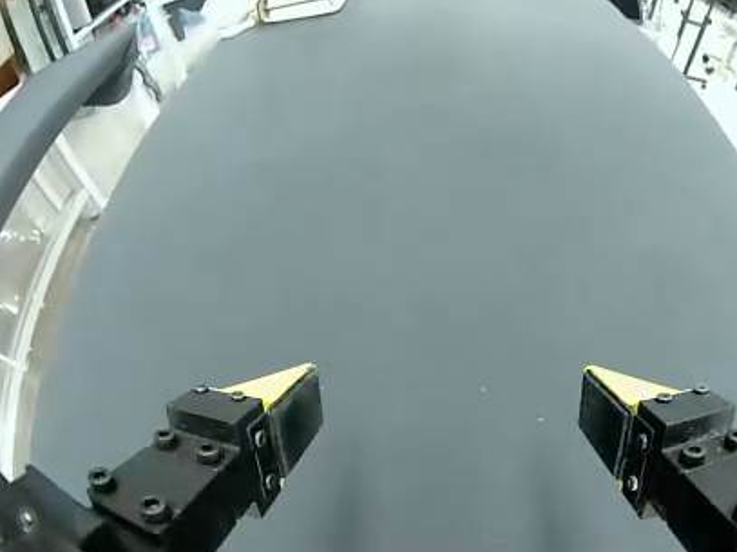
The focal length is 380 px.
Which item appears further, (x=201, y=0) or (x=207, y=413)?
(x=201, y=0)

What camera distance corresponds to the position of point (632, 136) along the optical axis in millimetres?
287

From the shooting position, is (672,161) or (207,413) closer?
(207,413)

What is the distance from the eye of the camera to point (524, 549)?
152 mm

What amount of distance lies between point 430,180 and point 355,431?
0.628 ft

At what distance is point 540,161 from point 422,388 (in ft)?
0.68

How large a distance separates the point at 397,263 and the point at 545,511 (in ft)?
0.59

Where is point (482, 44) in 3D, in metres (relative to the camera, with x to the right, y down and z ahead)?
(0.132, -0.290, 0.402)

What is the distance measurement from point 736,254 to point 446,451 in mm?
279

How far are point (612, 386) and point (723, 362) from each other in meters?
0.19

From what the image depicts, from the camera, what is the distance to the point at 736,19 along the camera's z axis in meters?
1.24

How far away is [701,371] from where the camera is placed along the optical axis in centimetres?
17.3

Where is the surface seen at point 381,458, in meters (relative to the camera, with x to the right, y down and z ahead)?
(0.003, 0.100, 0.193)

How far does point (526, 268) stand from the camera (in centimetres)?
23.7

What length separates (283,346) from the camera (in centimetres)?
23.6

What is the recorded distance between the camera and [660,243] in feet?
0.74

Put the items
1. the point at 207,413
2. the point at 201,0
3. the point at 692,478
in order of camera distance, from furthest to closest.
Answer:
the point at 201,0 > the point at 207,413 > the point at 692,478

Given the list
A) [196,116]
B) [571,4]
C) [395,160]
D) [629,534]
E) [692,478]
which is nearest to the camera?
[692,478]

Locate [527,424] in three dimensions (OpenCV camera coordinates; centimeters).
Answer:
(8.4, 8.4, 18.7)

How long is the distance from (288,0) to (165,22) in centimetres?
120.7

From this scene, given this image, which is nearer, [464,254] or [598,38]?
[464,254]

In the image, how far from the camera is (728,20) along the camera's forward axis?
4.219 ft

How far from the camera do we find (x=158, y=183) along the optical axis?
0.34 m
